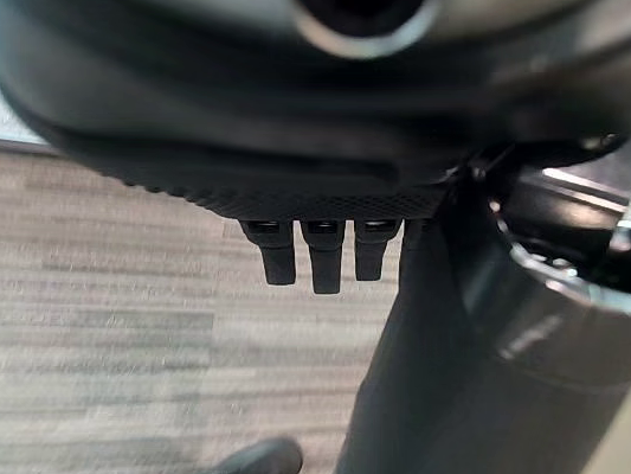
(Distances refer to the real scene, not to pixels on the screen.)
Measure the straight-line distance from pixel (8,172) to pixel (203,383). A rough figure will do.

42 cm

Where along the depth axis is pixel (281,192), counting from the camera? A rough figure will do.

8 cm

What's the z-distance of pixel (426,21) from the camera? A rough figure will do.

5 cm

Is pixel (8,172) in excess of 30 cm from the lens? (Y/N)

Y

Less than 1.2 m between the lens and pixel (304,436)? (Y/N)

Y

